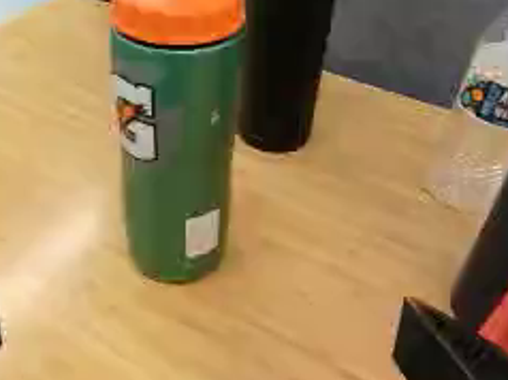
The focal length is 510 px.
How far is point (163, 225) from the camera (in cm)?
32.7
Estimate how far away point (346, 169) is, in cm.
47.0
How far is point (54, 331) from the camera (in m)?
0.336
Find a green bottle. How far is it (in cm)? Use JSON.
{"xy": [173, 9], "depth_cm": 23.7}
